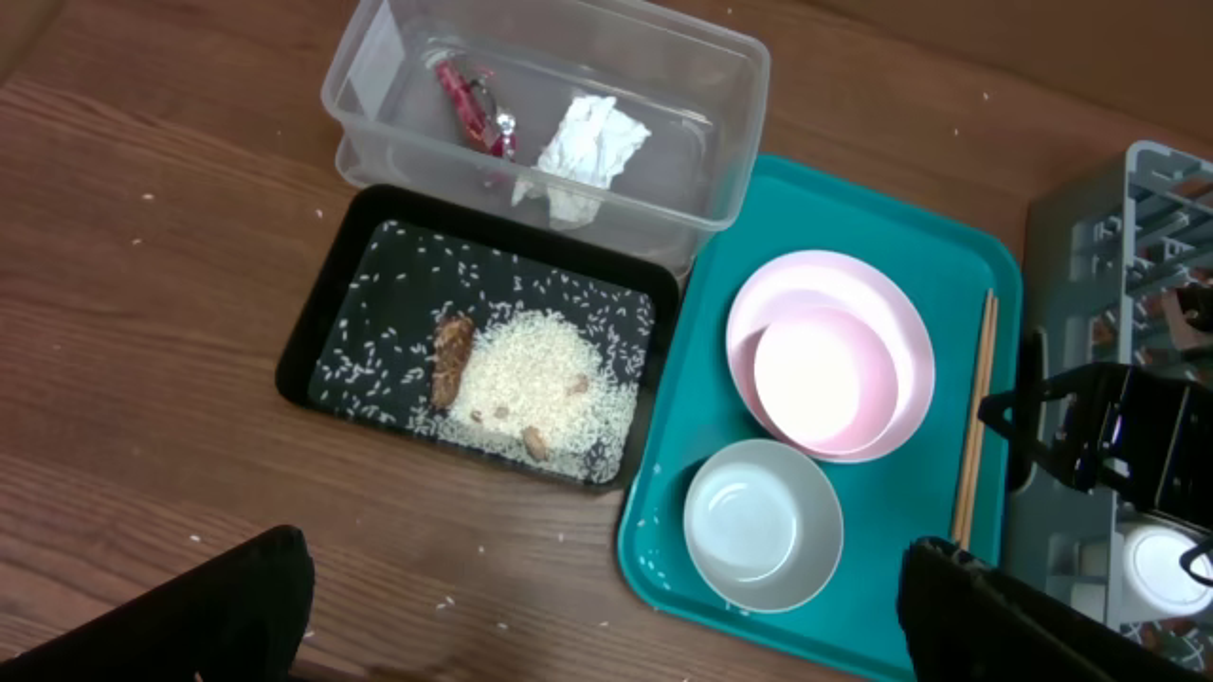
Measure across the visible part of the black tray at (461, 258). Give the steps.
Actual size ≈ 27.2 cm
Opposite edges: (314, 288), (657, 385)
Apparent size = √((657 - 314)² + (385 - 288)²) = 356 px
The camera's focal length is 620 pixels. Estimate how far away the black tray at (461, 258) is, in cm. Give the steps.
Depth = focal length × actual size / apparent size = 620 × 27.2 / 356 = 47.4 cm
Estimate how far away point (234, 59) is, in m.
0.540
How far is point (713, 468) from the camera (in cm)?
46.7
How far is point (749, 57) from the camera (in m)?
0.505
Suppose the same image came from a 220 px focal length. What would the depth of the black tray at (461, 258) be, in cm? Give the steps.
Depth = focal length × actual size / apparent size = 220 × 27.2 / 356 = 16.8 cm
